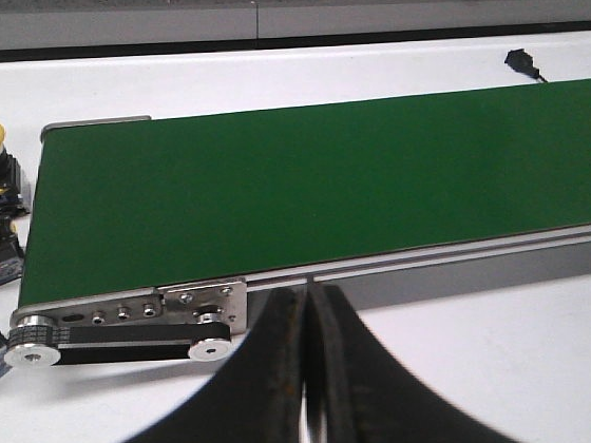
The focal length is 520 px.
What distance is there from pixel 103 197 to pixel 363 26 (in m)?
0.375

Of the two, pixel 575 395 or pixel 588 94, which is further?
pixel 588 94

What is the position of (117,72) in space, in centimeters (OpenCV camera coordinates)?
(-18.6, -15.6, 54.1)

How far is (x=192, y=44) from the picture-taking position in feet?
1.870

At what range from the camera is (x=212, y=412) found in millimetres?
69

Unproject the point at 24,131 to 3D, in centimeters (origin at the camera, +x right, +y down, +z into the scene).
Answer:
(-24.9, -8.3, 48.0)

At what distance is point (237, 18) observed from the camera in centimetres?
55.0

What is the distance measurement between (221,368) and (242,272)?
0.235m

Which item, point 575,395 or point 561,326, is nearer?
point 575,395

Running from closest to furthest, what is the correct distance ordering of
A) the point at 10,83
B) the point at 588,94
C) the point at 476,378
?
the point at 476,378 < the point at 588,94 < the point at 10,83

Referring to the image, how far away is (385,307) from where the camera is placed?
1.274 ft

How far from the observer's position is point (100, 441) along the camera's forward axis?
32.4cm

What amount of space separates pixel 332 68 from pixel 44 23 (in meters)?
0.298

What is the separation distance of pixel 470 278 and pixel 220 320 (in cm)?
19.9

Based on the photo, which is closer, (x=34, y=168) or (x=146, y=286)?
(x=146, y=286)

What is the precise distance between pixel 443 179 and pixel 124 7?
366 millimetres

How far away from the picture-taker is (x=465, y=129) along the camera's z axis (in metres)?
0.409

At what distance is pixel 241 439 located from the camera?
0.062 meters

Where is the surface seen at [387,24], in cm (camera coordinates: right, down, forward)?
(10.6, -22.6, 58.8)

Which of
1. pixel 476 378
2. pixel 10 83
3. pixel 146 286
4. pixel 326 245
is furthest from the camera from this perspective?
pixel 10 83

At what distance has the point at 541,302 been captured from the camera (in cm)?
39.7

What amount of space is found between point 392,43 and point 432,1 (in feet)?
0.202

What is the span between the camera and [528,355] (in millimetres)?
369
